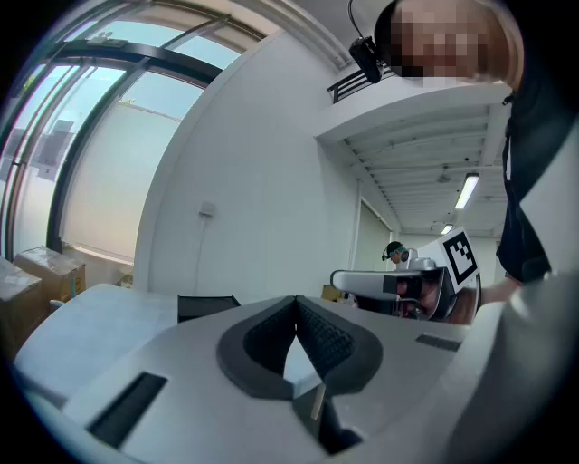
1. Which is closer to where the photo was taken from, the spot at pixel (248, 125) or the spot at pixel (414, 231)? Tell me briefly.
Looks like the spot at pixel (248, 125).
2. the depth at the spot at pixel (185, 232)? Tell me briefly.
About 69.6 centimeters.
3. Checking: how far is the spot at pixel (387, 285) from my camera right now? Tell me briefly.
It's 13.7 centimeters away.
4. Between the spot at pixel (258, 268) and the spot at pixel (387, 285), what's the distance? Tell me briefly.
My estimate is 98.2 centimeters.
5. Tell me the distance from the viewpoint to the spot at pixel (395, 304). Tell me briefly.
16.1 centimeters from the camera.
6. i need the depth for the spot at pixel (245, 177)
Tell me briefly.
Looks like 93.4 centimeters.
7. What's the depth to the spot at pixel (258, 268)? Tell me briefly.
Around 101.7 centimeters.
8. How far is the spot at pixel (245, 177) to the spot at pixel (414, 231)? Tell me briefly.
About 599.7 centimeters apart.
